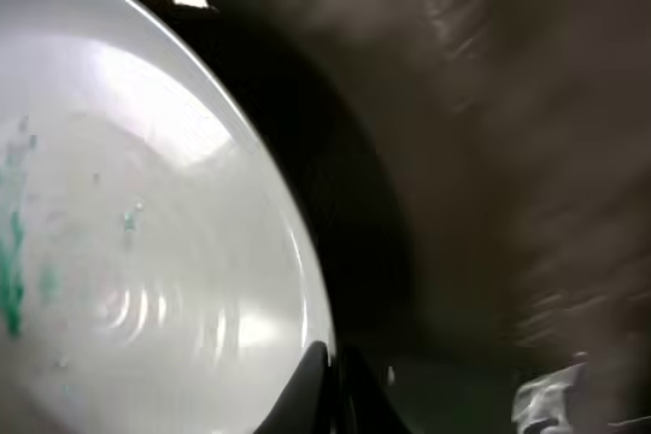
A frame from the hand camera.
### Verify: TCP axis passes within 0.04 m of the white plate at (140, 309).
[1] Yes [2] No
[2] No

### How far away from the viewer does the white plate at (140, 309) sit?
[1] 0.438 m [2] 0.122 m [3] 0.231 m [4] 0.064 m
[2] 0.122 m

